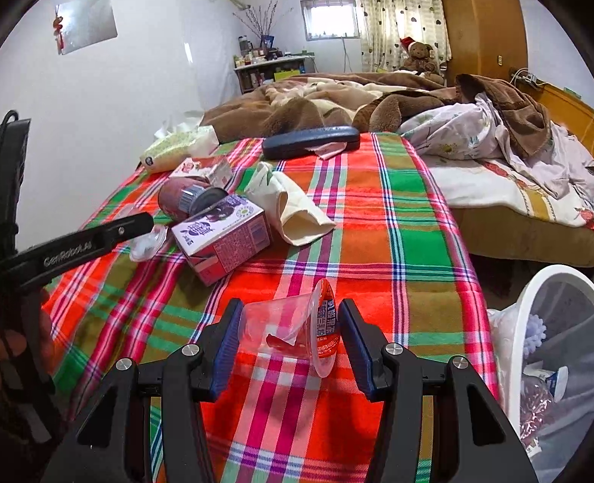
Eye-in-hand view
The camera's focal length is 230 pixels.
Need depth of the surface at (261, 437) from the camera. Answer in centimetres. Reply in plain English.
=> It's 9.6 cm away.
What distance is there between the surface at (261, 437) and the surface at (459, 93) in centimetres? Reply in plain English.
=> I'd say 98.0 cm.
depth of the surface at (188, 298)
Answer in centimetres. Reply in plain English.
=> It's roughly 17.2 cm from the lens.
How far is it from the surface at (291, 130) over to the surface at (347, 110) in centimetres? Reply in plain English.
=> Somewhere around 18.7 cm.
